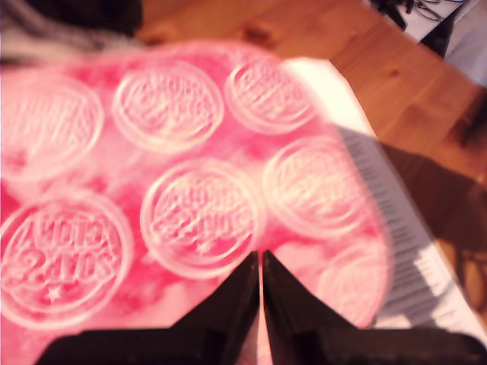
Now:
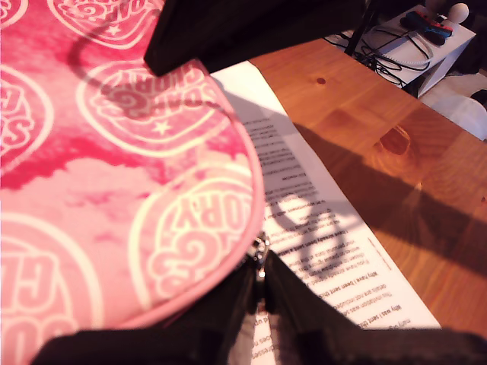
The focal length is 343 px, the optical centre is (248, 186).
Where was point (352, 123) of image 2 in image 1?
[424, 118]
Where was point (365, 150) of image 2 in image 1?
[435, 147]
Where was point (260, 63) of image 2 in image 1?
[340, 60]
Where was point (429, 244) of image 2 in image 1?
out of view
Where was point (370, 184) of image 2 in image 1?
[441, 179]
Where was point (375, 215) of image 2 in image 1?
[446, 207]
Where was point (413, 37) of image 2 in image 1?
out of view
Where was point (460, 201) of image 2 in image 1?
out of view
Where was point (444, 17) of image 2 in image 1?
out of view
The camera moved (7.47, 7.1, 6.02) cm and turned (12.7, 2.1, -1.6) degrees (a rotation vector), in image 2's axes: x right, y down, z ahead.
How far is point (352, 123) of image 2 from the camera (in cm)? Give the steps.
In image 1: (424, 118)
Lens distortion: small
With the camera's turn undone = (424, 118) rotated by (-12.7, -2.1, 1.6) degrees = (406, 200)
Disparity in y = 200 - 123 = 77 px
Pixels from centre = 200 - 186 = 14 px
Depth = (focal length · move down - pixels from centre · move ahead) / disparity = (343 · 7.1 - 14 · 6.02) / 77 = (2435.3 - 84.28) / 77 = 2351.02 / 77 = 30.5 cm
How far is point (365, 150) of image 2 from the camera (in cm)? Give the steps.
In image 1: (435, 147)
Lens distortion: small
With the camera's turn undone = (435, 147) rotated by (-12.7, -2.1, 1.6) degrees = (419, 228)
Disparity in y = 228 - 150 = 78 px
Pixels from centre = 228 - 186 = 42 px
Depth = (focal length · move down - pixels from centre · move ahead) / disparity = (343 · 7.1 - 42 · 6.02) / 78 = (2435.3 - 252.84) / 78 = 2182.46 / 78 = 28.0 cm
